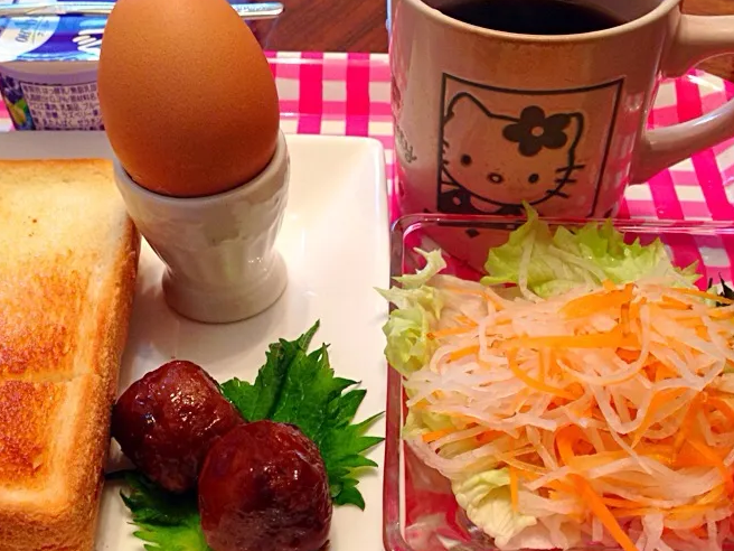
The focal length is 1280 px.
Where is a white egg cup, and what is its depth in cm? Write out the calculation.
Pixel: (217, 243)
Opposite edges: (134, 223), (282, 259)
Size in pixels = √((282 - 134)² + (259 - 223)²) = 152 px
Physical size ≈ 4.0 cm
Distance = focal length · physical size / size in pixels = 1280 · 4.0 / 152 = 33.7 cm
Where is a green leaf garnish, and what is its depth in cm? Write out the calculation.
Pixel: (276, 401)
Opposite edges: (147, 549), (353, 381)
Size in pixels = √((353 - 147)² + (549 - 381)²) = 266 px
Physical size ≈ 6.8 cm
Distance = focal length · physical size / size in pixels = 1280 · 6.8 / 266 = 32.7 cm
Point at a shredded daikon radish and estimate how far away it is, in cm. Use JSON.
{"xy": [599, 413], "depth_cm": 31.8}
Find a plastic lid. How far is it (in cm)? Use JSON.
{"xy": [45, 27], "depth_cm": 40.7}
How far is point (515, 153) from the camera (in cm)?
34.6
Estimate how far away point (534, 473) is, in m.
0.315
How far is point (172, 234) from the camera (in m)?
0.335
